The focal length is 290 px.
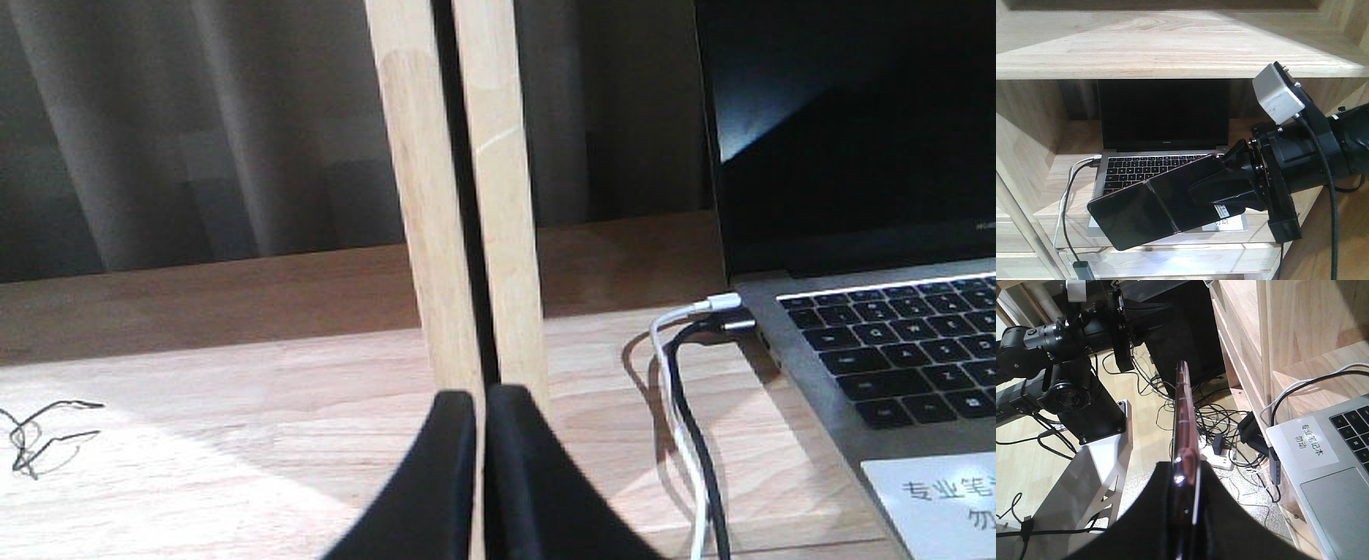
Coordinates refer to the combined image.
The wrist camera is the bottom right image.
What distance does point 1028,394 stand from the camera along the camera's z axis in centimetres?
46.3

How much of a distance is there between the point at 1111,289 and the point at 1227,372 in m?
0.98

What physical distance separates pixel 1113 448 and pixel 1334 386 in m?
0.40

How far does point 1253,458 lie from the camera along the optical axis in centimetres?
125.0

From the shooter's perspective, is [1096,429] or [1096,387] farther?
[1096,429]

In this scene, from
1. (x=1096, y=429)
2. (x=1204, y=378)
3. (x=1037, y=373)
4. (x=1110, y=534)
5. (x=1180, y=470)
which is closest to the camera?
(x=1110, y=534)

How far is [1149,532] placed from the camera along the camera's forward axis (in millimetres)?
68

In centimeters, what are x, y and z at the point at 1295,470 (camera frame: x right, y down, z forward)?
(14.7, 7.9, 38.3)

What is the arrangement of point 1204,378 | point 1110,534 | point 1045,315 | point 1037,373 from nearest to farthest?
point 1110,534 → point 1037,373 → point 1204,378 → point 1045,315

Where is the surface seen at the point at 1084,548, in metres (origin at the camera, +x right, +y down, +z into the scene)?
(-0.021, 0.029, 0.061)

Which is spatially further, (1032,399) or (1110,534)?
(1032,399)

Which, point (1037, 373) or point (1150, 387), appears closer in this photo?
point (1037, 373)

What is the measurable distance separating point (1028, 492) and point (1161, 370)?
88.9cm

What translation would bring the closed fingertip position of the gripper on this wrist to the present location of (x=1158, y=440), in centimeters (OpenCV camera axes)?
(-12.4, 11.6, 131.7)

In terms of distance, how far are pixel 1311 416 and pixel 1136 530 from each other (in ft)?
1.33

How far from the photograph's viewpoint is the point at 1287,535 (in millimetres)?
1044

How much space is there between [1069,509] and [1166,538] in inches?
18.76

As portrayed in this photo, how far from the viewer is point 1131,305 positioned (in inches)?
13.57

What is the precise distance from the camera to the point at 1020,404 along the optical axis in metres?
0.47

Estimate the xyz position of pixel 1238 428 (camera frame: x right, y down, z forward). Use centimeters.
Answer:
(22.7, 7.2, 119.2)

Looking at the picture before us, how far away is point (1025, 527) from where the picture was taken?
45.6 cm

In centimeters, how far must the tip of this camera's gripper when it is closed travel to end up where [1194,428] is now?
2.3

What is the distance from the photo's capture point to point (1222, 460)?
4.146 ft

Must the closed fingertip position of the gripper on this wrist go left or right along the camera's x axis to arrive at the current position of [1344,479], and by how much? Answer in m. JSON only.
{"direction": "right", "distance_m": 0.199}

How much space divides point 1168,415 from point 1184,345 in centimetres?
37.6

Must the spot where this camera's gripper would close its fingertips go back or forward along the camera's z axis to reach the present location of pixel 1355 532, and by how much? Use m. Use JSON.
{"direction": "forward", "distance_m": 0.202}

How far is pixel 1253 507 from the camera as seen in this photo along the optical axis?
1133 mm
